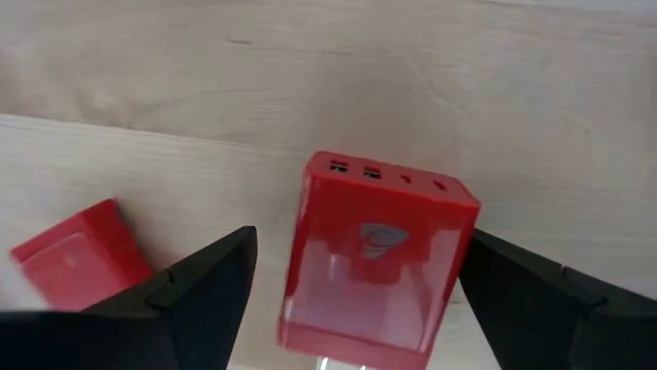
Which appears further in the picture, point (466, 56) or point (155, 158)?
point (155, 158)

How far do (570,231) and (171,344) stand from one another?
0.117 m

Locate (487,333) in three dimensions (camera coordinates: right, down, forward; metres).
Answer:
(0.043, 0.040, 0.089)

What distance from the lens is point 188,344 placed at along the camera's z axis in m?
0.065

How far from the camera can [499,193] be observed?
4.17 inches

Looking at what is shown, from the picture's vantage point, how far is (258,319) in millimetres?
131

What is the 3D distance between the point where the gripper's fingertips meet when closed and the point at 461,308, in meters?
0.047

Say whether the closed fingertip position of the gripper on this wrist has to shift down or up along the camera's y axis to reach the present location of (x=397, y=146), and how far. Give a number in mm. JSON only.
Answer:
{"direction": "up", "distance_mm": 30}

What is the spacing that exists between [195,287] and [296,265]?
0.093 ft

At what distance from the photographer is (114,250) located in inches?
4.51

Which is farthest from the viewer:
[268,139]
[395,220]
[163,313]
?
[268,139]

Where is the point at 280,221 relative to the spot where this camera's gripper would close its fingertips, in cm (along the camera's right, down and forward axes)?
(-2.7, -0.5, 0.8)

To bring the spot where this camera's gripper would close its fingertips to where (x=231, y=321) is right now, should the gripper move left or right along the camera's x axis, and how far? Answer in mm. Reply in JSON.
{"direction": "left", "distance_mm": 35}

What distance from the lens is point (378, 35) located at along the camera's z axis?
96 mm

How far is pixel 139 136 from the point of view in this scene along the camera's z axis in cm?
11.4

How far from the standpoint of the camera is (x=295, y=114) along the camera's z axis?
106 millimetres

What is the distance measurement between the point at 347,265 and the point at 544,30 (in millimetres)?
84

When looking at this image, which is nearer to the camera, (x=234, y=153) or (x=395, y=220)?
(x=395, y=220)

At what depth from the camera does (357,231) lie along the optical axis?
85mm

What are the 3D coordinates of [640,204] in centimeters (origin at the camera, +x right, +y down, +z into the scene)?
(9.6, 0.7, 10.2)

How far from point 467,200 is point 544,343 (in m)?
0.034

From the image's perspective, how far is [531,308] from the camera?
72 mm

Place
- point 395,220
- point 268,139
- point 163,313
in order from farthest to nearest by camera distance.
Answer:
point 268,139 → point 395,220 → point 163,313

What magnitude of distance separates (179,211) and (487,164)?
0.349 ft

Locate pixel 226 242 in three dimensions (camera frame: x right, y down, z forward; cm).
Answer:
(-2.8, 1.6, 9.1)

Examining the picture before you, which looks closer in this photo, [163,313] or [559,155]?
[163,313]
